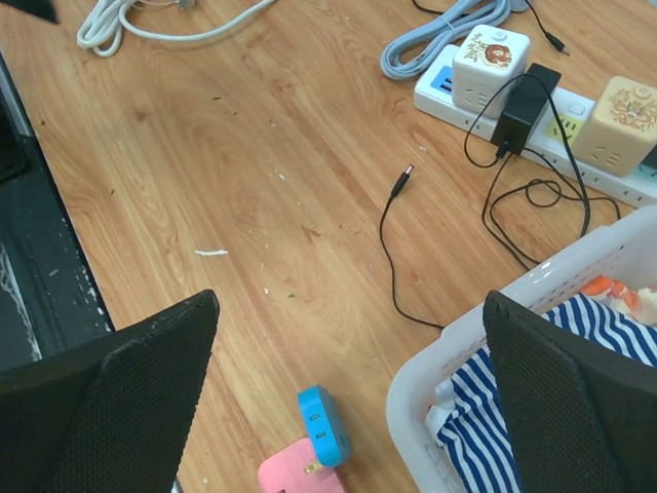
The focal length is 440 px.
> Which is the far one, the point at (607, 183) or the point at (178, 172)?
[a] the point at (178, 172)
[b] the point at (607, 183)
[a] the point at (178, 172)
> Compute the depth of the point at (454, 199) in camera coordinates.
[a] 434 millimetres
[b] 211 millimetres
[c] 103 millimetres
[d] 890 millimetres
[a] 434 millimetres
> Depth estimate for the point at (197, 385), please.
[a] 64 millimetres
[b] 136 millimetres
[b] 136 millimetres
> Which one is closer up, the point at (175, 127) or the point at (111, 462)?
[a] the point at (175, 127)
[b] the point at (111, 462)
[b] the point at (111, 462)
> please estimate depth for the point at (576, 53)
[a] 485 millimetres
[b] 785 millimetres
[c] 300 millimetres
[a] 485 millimetres
> Checking: how far is the point at (178, 172) from the point at (454, 199)?
[a] 297 millimetres
[b] 494 millimetres
[a] 297 millimetres
